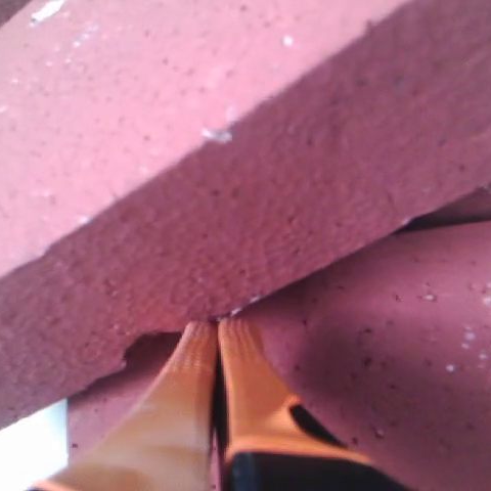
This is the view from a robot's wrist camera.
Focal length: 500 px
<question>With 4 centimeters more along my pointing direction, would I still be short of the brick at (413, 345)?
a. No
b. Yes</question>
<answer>a</answer>
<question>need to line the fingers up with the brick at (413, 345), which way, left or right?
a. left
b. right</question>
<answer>b</answer>
